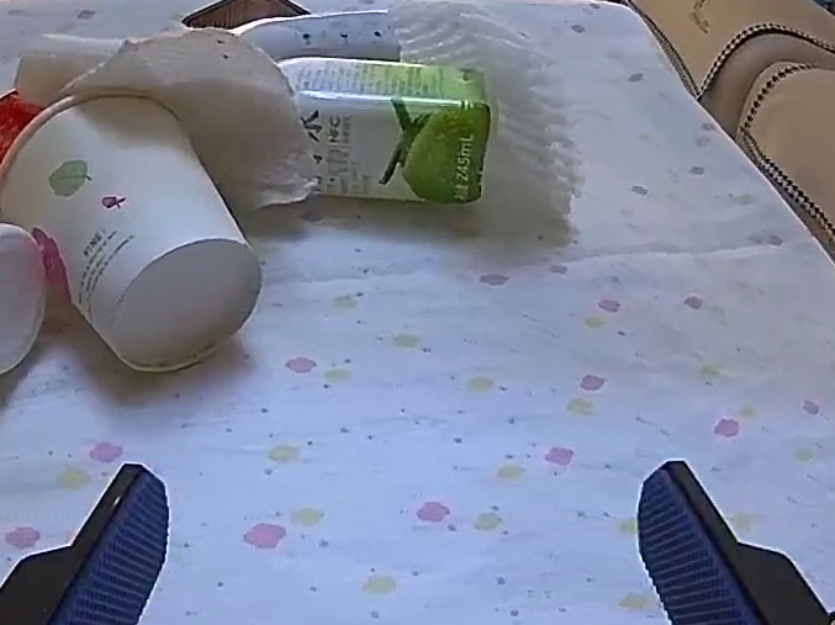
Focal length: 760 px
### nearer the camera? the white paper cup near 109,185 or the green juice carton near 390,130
The white paper cup, I think.

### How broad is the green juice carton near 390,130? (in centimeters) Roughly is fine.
Probably around 7 cm.

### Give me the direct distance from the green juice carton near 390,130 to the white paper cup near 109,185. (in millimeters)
Just about 117 mm.

